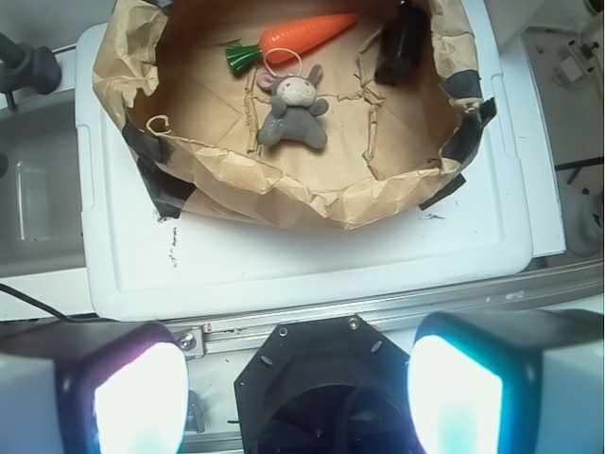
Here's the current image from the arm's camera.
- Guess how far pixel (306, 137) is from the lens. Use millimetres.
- ~276 mm
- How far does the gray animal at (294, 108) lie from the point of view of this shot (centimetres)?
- ~26.5 cm
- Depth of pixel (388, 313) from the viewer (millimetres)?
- ~275 mm
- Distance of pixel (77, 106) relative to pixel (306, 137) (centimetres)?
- ~23.0 cm
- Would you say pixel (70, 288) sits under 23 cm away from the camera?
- no
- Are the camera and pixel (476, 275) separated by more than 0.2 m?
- yes
